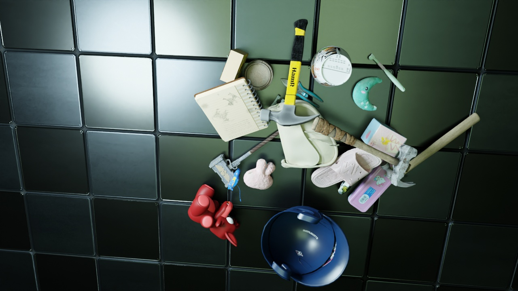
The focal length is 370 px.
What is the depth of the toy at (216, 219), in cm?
122.6
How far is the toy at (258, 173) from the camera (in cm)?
122.0
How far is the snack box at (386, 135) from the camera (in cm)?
114.3
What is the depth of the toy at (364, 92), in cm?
114.0
